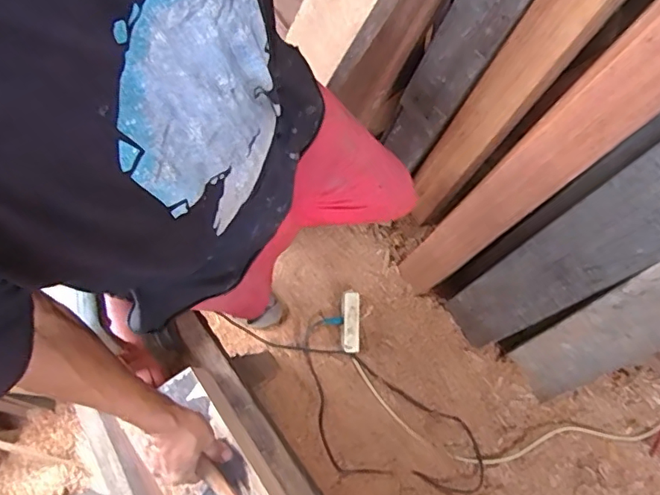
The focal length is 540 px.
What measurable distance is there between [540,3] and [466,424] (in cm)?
98.8

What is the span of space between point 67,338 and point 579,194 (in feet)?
2.868

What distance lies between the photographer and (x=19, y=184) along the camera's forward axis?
0.801ft

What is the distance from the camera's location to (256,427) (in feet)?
2.704

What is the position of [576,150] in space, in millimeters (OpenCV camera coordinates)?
(410, -161, 900)

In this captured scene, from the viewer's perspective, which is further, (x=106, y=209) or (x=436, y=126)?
(x=436, y=126)

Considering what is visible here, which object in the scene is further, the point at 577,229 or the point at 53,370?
the point at 577,229

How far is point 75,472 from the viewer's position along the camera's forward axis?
1.099 meters

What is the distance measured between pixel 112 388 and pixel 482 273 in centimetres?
92.5

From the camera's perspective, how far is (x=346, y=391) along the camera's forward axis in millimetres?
1415

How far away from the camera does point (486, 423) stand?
138.3cm

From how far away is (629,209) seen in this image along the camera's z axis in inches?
33.51

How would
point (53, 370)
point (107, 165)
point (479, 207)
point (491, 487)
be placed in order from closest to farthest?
1. point (107, 165)
2. point (53, 370)
3. point (479, 207)
4. point (491, 487)

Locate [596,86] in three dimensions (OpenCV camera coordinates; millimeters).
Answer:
(404, -244, 818)

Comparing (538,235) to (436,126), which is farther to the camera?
(436,126)

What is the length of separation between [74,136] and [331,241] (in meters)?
1.211

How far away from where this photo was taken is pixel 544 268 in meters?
1.066

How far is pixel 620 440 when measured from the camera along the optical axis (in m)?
1.380

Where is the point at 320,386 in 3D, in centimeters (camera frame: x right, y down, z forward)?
(-2.5, 36.3, 140.5)

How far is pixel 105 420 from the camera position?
1082mm

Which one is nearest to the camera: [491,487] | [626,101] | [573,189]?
[626,101]

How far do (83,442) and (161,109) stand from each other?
1.086 meters

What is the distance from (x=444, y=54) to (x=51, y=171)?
0.990 metres
